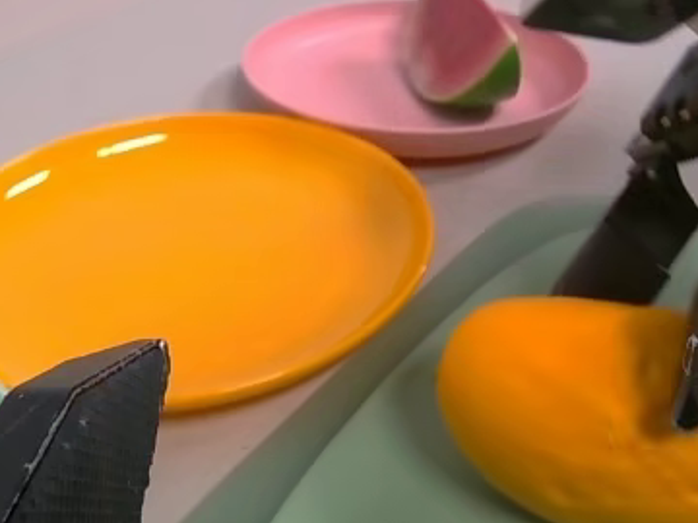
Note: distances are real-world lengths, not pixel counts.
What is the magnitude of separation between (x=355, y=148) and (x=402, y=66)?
0.457ft

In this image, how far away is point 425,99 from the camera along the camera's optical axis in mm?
413

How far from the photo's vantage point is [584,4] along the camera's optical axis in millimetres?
189

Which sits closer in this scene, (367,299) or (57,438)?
(57,438)

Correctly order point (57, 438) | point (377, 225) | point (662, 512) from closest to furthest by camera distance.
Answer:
point (57, 438), point (662, 512), point (377, 225)

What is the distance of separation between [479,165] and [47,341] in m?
0.203

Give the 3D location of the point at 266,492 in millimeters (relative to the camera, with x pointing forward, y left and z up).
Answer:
(205, 22, -63)

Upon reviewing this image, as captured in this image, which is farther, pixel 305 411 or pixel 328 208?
pixel 328 208

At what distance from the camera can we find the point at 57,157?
1.105 ft

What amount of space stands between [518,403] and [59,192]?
0.765ft

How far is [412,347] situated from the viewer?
0.832 ft

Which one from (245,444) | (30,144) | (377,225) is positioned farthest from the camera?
(30,144)

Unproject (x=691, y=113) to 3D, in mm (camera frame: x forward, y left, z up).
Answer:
(184, -83, 36)

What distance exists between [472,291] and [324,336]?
0.064 metres

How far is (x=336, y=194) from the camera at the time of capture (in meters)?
0.325

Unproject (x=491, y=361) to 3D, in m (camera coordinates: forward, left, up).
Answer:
(0.184, -0.035, -0.024)

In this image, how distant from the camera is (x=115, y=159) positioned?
1.145ft

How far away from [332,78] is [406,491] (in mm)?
289

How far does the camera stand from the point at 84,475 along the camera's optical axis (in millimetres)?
73

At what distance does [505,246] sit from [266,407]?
125 mm

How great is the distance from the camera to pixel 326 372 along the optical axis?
0.780 feet

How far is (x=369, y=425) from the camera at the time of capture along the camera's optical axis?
0.732 feet
